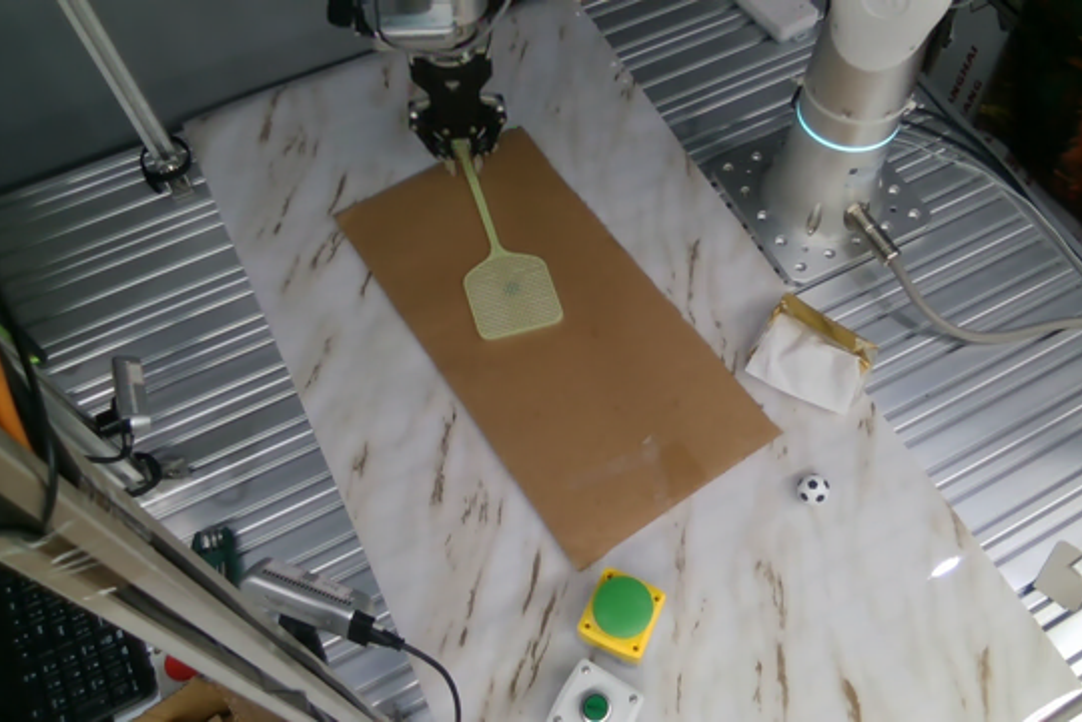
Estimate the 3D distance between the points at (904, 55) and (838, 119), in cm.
11.2
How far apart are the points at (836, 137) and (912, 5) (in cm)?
20.4
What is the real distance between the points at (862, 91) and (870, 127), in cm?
6.0
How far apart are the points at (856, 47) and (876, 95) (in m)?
0.07
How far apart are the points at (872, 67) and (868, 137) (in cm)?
11.1
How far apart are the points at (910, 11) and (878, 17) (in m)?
0.03
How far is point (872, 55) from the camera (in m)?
0.96
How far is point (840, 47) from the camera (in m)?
0.97
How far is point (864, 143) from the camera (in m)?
1.08
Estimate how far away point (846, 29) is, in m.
0.95
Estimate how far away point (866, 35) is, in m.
0.94
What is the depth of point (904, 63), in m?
0.97
